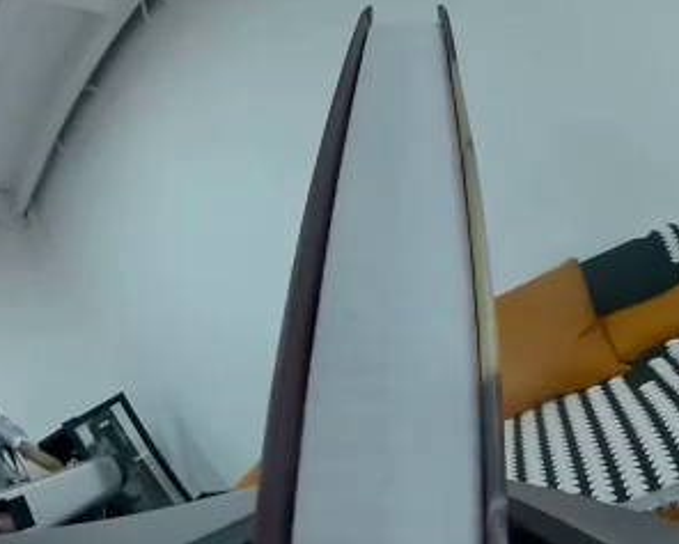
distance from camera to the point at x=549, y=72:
0.906 meters
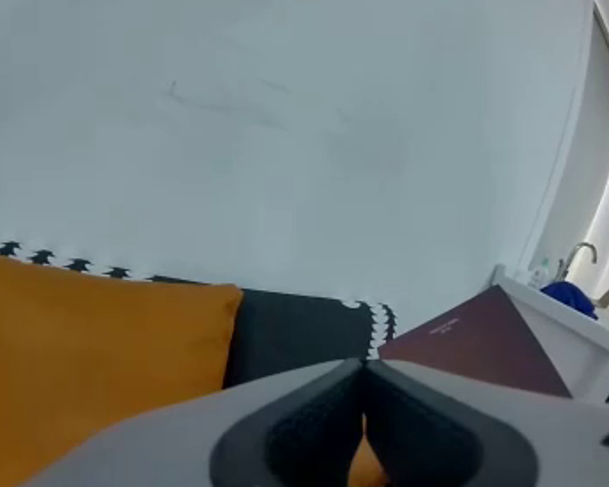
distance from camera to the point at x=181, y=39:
0.334 meters
